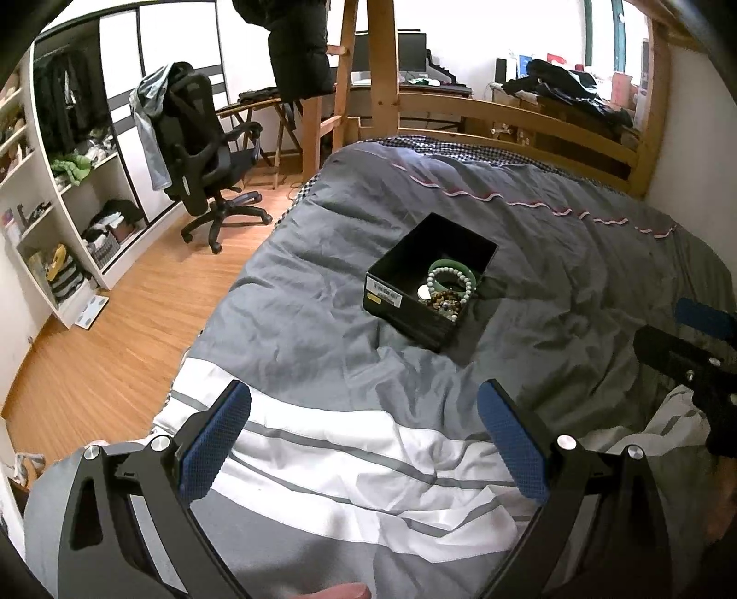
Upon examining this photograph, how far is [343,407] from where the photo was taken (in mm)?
256

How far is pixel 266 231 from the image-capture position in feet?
4.999

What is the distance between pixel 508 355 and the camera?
1.037 feet

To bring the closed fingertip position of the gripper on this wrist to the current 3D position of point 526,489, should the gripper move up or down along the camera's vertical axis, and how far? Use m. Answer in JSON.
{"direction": "down", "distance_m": 0.020}

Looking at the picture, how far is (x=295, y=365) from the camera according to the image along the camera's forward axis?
28.8 cm

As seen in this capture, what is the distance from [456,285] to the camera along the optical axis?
414 millimetres

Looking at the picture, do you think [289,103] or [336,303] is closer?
[336,303]

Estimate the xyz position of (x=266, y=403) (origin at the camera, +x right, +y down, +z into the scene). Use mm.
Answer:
(-98, 94, 256)

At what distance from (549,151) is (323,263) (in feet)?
3.464

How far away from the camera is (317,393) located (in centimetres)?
27.6

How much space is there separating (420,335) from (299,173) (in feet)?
7.097

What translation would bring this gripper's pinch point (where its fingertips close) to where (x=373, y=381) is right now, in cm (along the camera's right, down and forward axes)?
(0.7, 3.9, 14.5)

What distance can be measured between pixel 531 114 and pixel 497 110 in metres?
0.128

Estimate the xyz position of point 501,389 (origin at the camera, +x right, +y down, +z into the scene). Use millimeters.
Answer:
(52, 31, 97)

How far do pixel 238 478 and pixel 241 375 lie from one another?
0.106 metres

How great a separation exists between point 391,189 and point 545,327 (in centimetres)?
33.4

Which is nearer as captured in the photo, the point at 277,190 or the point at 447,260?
the point at 447,260

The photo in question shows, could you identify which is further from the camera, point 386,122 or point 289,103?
point 289,103

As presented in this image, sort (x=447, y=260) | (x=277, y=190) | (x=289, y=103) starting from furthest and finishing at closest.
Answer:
(x=277, y=190), (x=289, y=103), (x=447, y=260)

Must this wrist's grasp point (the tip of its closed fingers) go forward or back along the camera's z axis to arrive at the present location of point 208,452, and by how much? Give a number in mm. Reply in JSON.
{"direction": "back", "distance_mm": 59}

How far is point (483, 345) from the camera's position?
33.8 cm

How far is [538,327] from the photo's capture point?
338 mm

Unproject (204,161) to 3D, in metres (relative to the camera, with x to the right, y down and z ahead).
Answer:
(-0.794, -0.718, 1.099)

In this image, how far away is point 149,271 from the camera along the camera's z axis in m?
1.384

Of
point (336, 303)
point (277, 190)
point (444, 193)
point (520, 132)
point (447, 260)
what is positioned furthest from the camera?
point (277, 190)

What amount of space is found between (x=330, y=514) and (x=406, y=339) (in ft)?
0.731

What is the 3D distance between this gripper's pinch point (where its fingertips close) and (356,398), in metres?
0.142
